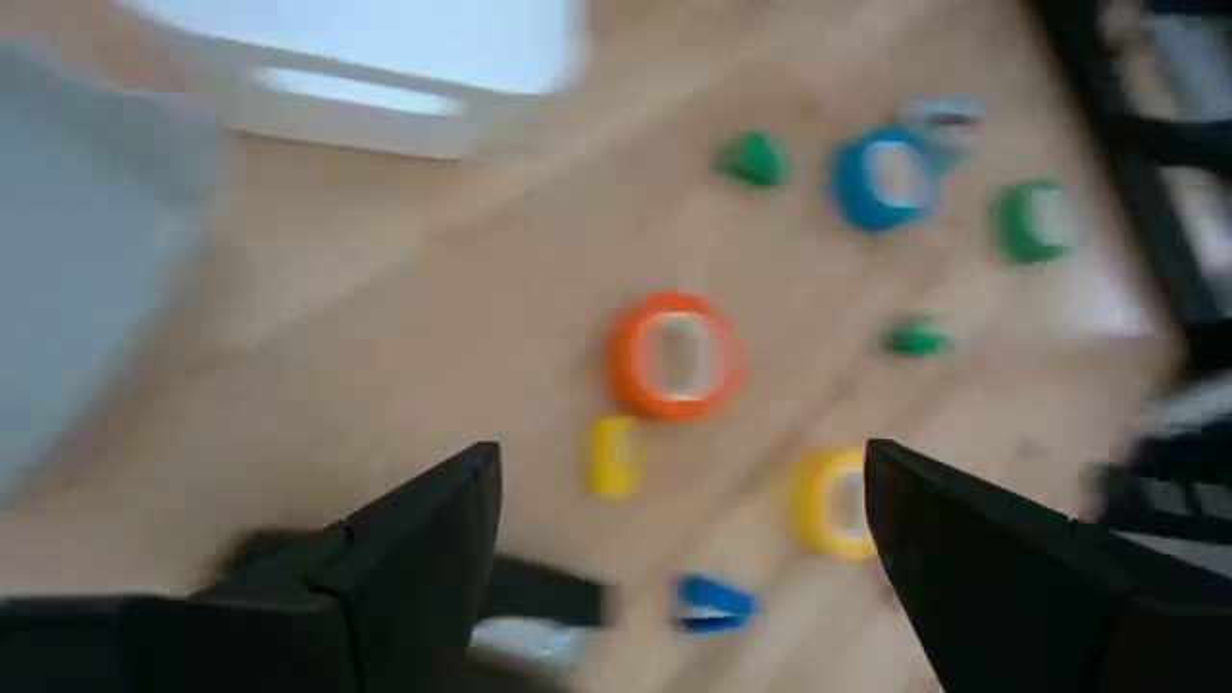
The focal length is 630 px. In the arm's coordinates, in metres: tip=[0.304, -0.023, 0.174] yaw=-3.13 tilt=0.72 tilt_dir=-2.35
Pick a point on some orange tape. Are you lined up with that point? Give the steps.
Orange tape: pixel (682, 310)
Spot straight below the gripper: (420, 446)
Error right in the image ≈ 0.115 m
Error up in the image ≈ 0.064 m
Image right, in the arm's axes = (cos(yaw), sin(yaw)) = (cos(-3.13), sin(-3.13)) = (-1.000, -0.012)
Image up, in the arm's axes = (-sin(yaw), cos(yaw)) = (0.012, -1.000)
Move = error right * image right + error up * image up = 0.115 * (-1.000, -0.012) + 0.064 * (0.012, -1.000) = (-0.114, -0.065) m
Target = tip + move = (0.304, -0.023) + (-0.114, -0.065) = (0.190, -0.088) m
Distance to move = sqrt((-0.114)^2 + (-0.065)^2) = 0.131 m
Lined up (within 0.02 m)? 0.131 >= 0.02, so no
